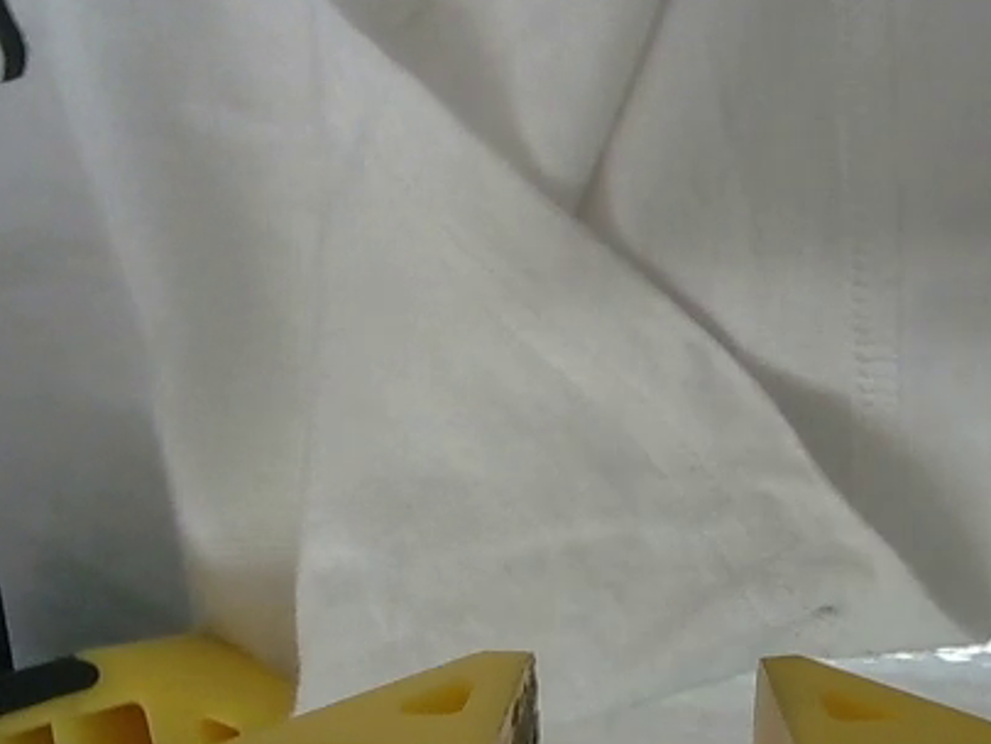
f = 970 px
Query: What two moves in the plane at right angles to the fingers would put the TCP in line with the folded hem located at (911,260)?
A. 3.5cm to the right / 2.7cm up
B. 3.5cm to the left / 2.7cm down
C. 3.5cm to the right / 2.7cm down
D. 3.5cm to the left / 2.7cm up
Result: A. 3.5cm to the right / 2.7cm up
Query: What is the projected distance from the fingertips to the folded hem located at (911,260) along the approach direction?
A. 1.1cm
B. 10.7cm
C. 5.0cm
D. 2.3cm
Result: C. 5.0cm
